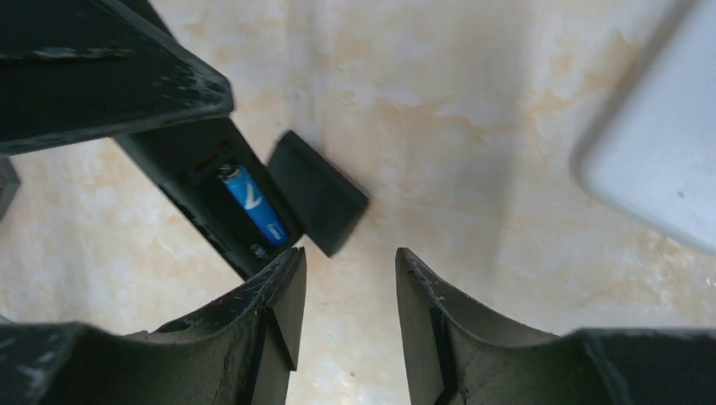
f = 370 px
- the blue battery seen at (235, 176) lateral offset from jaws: Left: 4.7 cm
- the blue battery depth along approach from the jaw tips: 2.6 cm
